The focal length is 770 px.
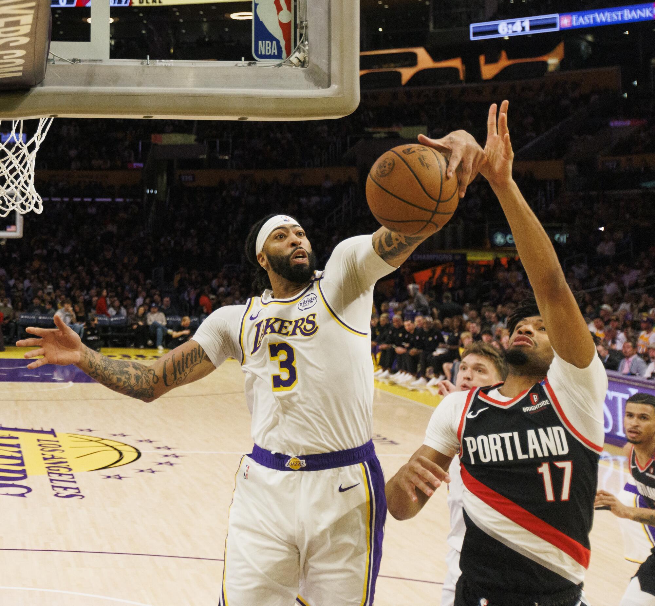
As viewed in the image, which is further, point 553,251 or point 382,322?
point 382,322

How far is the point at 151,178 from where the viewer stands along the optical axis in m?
26.2

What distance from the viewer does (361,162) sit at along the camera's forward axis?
82.1 ft

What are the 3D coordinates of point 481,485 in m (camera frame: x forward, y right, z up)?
(2.66, 0.53, -0.63)

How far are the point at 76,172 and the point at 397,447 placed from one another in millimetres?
20105

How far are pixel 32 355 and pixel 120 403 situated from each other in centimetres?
957

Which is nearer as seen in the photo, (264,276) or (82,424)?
(264,276)

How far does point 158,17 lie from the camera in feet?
17.5

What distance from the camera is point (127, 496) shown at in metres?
7.23

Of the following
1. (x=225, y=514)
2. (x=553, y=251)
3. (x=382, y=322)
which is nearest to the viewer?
(x=553, y=251)

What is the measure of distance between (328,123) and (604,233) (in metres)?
10.8

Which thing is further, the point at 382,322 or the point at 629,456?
the point at 382,322

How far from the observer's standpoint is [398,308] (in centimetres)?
1759

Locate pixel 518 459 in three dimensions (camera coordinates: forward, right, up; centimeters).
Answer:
(258, 64, -52)

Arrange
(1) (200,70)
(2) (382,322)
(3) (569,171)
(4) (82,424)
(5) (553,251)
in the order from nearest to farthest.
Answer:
(5) (553,251), (1) (200,70), (4) (82,424), (2) (382,322), (3) (569,171)

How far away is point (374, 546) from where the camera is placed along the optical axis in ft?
10.2

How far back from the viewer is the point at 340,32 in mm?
2844

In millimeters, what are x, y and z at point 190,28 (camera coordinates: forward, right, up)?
(7152, -1269, 2543)

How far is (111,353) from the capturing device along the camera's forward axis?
18500 mm

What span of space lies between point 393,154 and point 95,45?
49.4 inches

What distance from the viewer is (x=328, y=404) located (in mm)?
3141

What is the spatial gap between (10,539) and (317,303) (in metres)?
4.08

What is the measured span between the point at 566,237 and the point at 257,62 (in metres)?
19.8
